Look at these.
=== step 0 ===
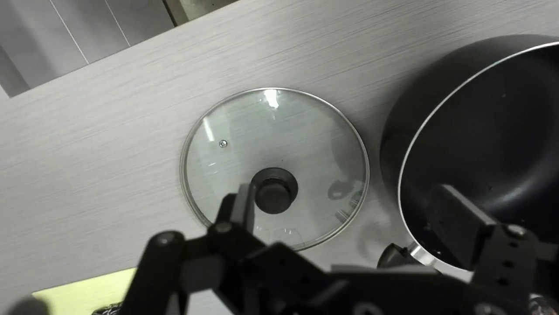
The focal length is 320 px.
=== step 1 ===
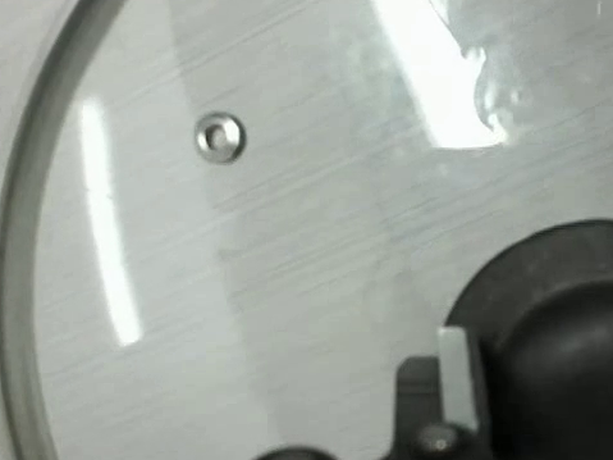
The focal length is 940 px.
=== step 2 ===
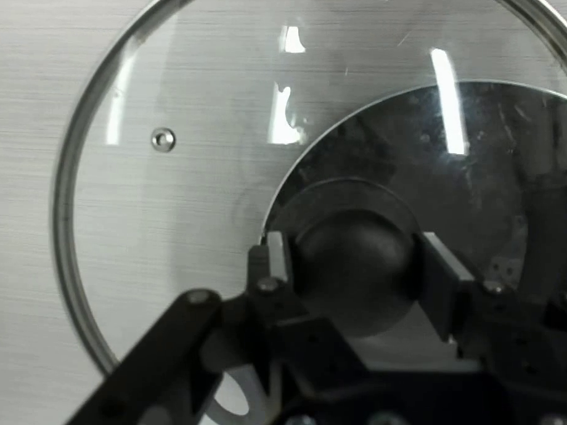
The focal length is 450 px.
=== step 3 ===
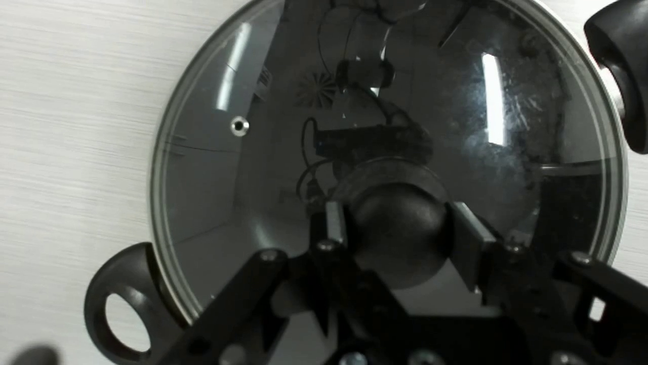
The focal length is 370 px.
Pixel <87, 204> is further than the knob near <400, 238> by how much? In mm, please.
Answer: The difference in camera distance, pixel <87, 204> minus the knob near <400, 238>, is 184 millimetres.
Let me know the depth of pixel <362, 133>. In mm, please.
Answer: The distance between the camera and pixel <362, 133> comes out to 194 millimetres.
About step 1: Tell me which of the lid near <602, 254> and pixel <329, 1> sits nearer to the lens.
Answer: Between the lid near <602, 254> and pixel <329, 1>, the one more in the foreground is the lid near <602, 254>.
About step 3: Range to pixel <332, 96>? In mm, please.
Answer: As far as I can tell, pixel <332, 96> is 191 millimetres from the camera.
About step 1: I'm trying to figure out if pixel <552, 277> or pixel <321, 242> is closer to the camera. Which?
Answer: Of pixel <552, 277> and pixel <321, 242>, nearest the camera position is pixel <552, 277>.
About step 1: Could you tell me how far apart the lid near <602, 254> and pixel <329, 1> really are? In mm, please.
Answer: As the crow flies, the lid near <602, 254> to pixel <329, 1> is 246 millimetres.
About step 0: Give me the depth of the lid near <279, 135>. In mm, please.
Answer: The distance from the camera to the lid near <279, 135> is 402 millimetres.
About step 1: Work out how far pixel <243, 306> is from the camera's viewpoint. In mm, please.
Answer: In camera coordinates, pixel <243, 306> has a depth of 436 millimetres.
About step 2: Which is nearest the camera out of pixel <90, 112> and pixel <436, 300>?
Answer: Pixel <90, 112> and pixel <436, 300> differ in depth, and the closer of them is pixel <436, 300>.
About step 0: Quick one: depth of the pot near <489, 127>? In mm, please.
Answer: From the lens, the pot near <489, 127> is about 389 millimetres away.
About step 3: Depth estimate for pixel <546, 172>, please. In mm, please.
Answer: Relative to the camera, pixel <546, 172> sits at a depth of 194 millimetres.
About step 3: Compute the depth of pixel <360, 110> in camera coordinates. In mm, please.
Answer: Relative to the camera, pixel <360, 110> sits at a depth of 192 millimetres.
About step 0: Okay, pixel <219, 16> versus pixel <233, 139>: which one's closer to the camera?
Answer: Depth-wise, of pixel <219, 16> and pixel <233, 139>, the nearer is pixel <219, 16>.
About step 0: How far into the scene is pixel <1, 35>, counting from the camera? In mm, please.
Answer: Along the camera's viewing axis, pixel <1, 35> is 413 millimetres out.
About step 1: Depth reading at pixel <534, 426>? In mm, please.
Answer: The distance between the camera and pixel <534, 426> comes out to 147 millimetres.
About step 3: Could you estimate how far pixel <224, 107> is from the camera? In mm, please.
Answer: Pixel <224, 107> lies at roughly 193 millimetres from the camera.
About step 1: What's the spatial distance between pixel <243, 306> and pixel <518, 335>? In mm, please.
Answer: Straight-line distance, pixel <243, 306> to pixel <518, 335>: 293 millimetres.
